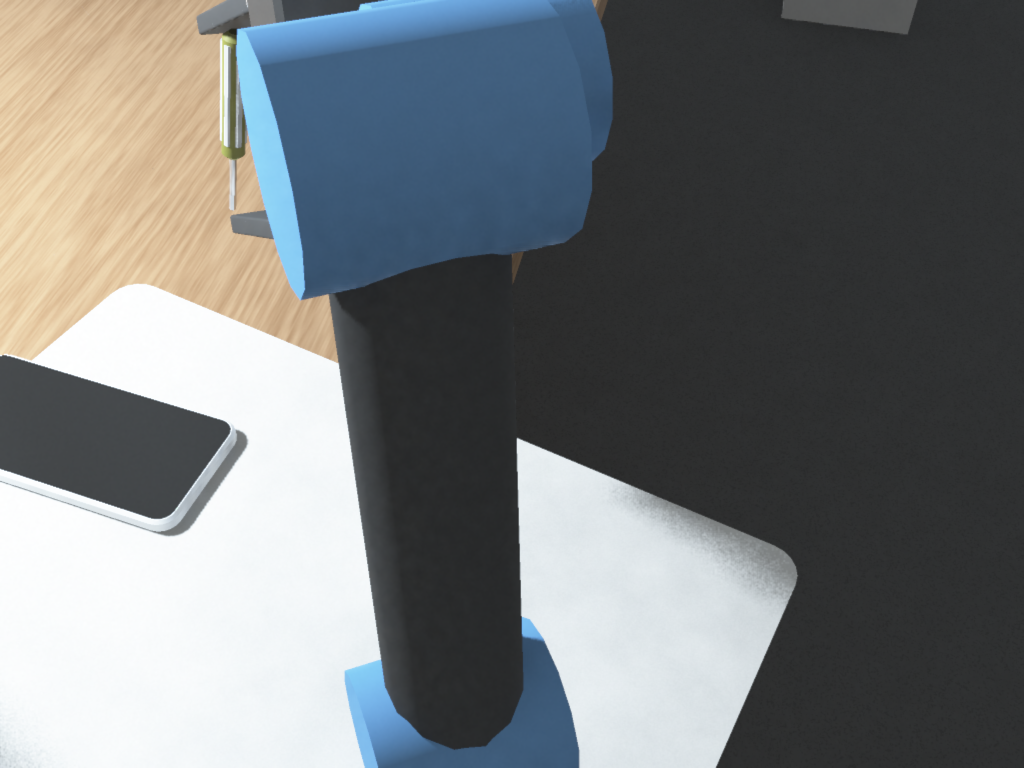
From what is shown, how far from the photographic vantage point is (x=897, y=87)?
2.10 m

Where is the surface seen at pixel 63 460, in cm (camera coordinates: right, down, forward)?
(-21.9, 3.7, 57.0)

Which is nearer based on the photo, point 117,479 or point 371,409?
point 371,409

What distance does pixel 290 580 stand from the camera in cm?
53.5

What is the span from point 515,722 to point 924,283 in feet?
4.99

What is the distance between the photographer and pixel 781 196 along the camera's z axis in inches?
73.20

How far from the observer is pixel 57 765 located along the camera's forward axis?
0.47 metres

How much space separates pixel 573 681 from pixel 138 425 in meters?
0.25

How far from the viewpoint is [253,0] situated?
0.44 metres

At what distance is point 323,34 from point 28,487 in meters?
0.41

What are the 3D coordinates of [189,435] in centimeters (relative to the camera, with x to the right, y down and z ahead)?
(-16.1, 2.6, 58.3)

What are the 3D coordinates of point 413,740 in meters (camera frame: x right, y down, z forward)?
(-0.029, 0.104, 0.339)

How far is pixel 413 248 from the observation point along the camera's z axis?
0.23 meters

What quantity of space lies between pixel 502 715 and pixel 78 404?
1.137 feet

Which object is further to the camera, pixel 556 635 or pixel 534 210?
pixel 556 635

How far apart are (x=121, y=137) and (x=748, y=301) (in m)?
1.08

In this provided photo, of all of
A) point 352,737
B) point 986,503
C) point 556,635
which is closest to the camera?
point 352,737

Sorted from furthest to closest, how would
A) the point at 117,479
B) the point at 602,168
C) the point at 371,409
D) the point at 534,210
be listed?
the point at 602,168 > the point at 117,479 > the point at 371,409 > the point at 534,210

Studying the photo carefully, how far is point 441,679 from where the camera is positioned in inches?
12.65

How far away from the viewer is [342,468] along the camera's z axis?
0.58 meters

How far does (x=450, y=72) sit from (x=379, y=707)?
19.9cm

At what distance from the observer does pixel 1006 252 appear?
1776 mm

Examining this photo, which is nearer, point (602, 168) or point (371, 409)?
point (371, 409)
